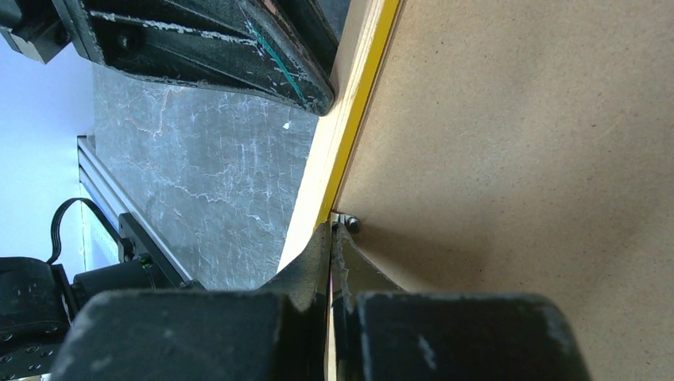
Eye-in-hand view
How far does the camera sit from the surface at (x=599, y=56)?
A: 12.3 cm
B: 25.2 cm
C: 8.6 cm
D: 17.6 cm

C: 8.6 cm

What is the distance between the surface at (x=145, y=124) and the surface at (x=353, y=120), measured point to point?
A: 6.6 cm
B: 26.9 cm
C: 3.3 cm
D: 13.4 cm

B: 26.9 cm

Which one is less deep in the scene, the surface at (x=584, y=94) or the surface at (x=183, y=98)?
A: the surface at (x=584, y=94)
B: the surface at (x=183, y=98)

A: the surface at (x=584, y=94)

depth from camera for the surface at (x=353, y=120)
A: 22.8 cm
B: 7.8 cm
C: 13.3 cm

C: 13.3 cm

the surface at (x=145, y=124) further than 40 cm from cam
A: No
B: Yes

A: No

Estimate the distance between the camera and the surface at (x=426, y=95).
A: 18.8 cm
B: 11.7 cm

B: 11.7 cm

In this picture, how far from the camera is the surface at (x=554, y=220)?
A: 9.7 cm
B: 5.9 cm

A: 9.7 cm

